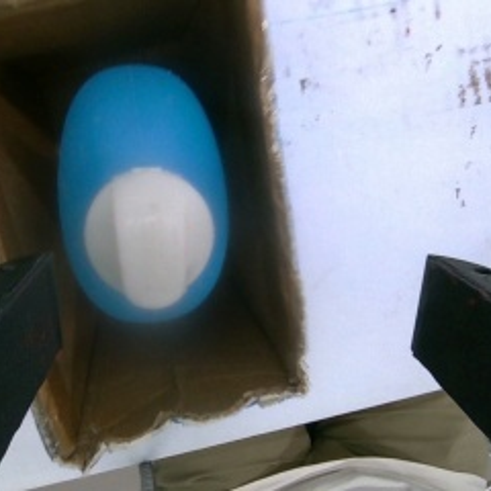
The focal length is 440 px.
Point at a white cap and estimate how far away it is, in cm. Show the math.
Location: (148, 228)
Endpoints: (98, 193), (199, 274)
Span in pixels = √((199 - 98)² + (274 - 193)²) = 129 px
Physical span ≈ 3.4 cm
Distance from the camera = focal length × physical span / span in pixels = 440 × 3.4 / 129 = 11.6 cm
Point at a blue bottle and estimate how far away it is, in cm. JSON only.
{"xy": [142, 179], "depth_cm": 11.5}
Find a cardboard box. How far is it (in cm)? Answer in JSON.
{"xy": [27, 35], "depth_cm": 16.8}
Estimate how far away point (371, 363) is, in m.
0.362
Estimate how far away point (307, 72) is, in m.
0.307
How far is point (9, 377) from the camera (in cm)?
7.7
